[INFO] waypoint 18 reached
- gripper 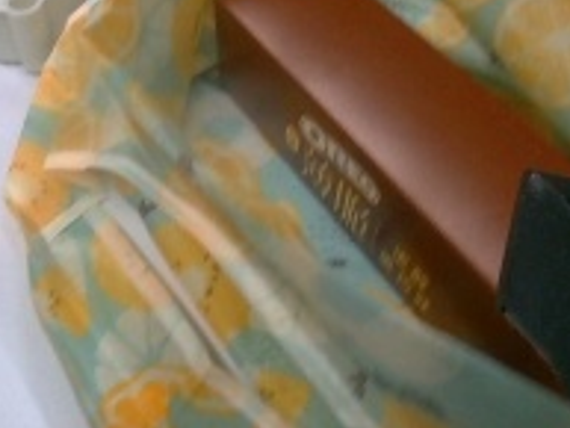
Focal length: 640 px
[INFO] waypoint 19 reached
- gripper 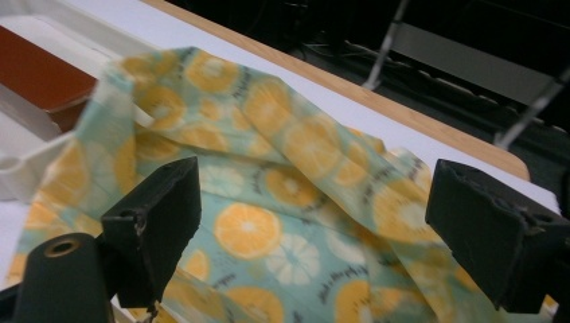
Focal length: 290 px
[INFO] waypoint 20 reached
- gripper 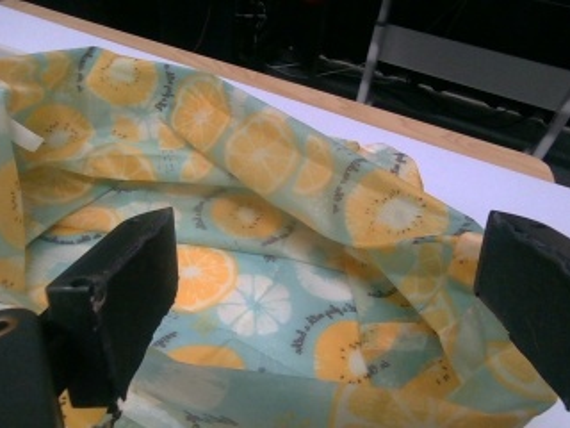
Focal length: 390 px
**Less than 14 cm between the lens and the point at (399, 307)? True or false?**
false

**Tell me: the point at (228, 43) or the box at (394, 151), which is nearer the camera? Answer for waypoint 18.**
the box at (394, 151)

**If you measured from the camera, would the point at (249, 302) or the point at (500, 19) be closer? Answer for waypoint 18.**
the point at (249, 302)

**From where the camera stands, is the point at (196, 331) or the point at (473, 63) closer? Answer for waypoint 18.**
the point at (196, 331)

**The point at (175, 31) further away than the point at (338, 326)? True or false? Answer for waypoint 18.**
true

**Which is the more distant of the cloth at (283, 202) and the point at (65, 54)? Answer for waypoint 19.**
the point at (65, 54)

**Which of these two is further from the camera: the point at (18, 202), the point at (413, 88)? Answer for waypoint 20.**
the point at (413, 88)

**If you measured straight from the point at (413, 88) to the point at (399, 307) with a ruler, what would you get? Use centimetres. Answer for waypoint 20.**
211.5 cm

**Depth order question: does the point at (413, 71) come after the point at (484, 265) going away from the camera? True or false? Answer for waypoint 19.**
true

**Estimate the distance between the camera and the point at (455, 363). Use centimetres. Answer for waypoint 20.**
15.6 cm

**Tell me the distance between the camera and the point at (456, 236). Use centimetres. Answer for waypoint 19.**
8.1 cm

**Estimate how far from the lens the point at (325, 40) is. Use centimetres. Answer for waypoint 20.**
202.4 cm

